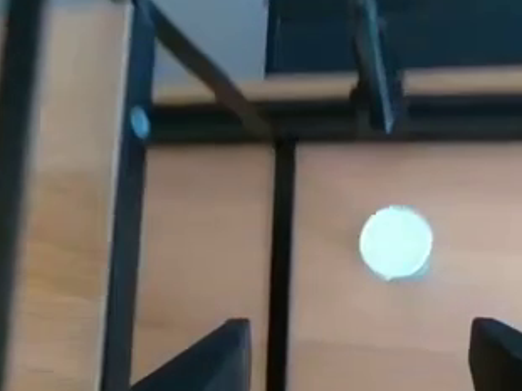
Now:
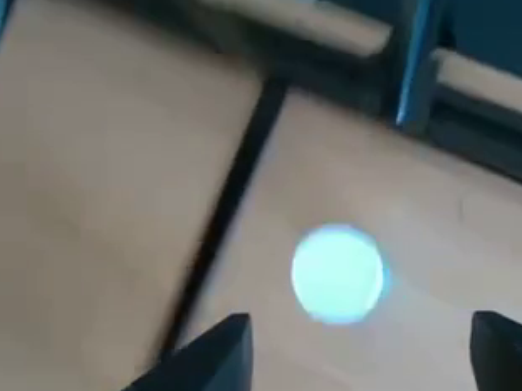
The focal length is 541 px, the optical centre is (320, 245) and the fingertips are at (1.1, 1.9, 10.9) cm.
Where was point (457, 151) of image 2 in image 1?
[441, 138]
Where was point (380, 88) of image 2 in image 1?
[366, 113]
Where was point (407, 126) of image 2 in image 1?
[395, 133]
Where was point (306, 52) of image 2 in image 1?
[301, 111]
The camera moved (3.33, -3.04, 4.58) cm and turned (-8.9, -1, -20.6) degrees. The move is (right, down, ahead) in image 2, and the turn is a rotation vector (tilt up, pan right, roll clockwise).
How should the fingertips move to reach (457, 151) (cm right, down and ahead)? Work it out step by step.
In image 1: (441, 138)
Lens distortion: small
Without the rotation = (441, 138) rotated by (8.9, 1, 20.6) degrees = (502, 103)
Parallax in y = 103 − 151 = -48 px
Pixels from centre = 103 − 245 = -142 px
Depth = (focal length × move down − pixels from centre × move ahead) / parallax = (541 × (-3.04) − (-142) × 4.58) / (-48) = (-1644.64 − (-650.36)) / (-48) = -994.28 / (-48) = 20.7 cm
Right of the camera = (x − centre x) × depth / focal length = (457 − 320) × 20.7 / 541 = 5.2 cm
Down from the camera = (y − centre y) × depth / focal length = (151 − 245) × 20.7 / 541 = -3.6 cm
Offset = (right, down, depth) − fingertips = (5.2, -3.6, 20.7) − (1.1, 1.9, 10.9) = (4.1, -5.5, 9.8) cm
Would the fingertips close on that exact spot? no
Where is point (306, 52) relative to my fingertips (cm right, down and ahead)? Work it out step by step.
In image 1: (301, 111)
Lens distortion: small
Without the rotation = (301, 111) rotated by (8.9, 1, 20.6) degrees = (376, 23)
Parallax in x = 376 − 306 = 70 px
Pixels from centre = 376 − 320 = 56 px
Depth = (focal length × move right − pixels from centre × move ahead) / parallax = (541 × 3.33 − 56 × 4.58) / 70 = (1801.53 − 256.48) / 70 = 1545.05 / 70 = 22.1 cm
Right of the camera = (x − centre x) × depth / focal length = (306 − 320) × 22.1 / 541 = -0.6 cm
Down from the camera = (y − centre y) × depth / focal length = (52 − 245) × 22.1 / 541 = -7.9 cm
Offset = (right, down, depth) − fingertips = (-0.6, -7.9, 22.1) − (1.1, 1.9, 10.9) = (-1.7, -9.8, 11.2) cm
Would the fingertips close on that exact spot? no
